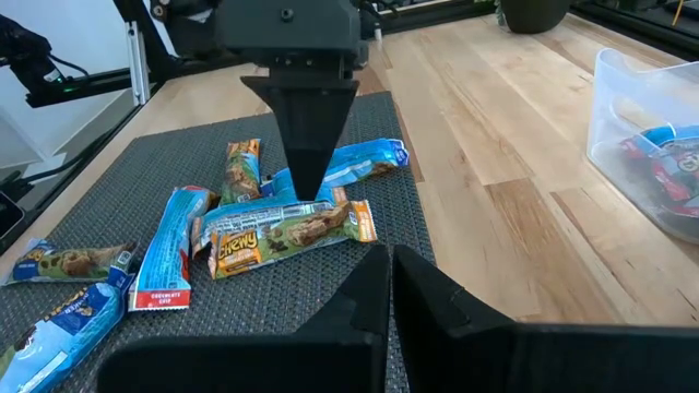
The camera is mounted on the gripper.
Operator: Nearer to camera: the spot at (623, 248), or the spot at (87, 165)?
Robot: The spot at (623, 248).
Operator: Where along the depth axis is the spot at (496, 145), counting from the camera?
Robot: About 32.8 cm.
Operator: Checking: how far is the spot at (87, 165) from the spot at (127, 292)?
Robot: About 27.9 cm.
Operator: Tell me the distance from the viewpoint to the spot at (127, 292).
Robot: About 24.9 cm.
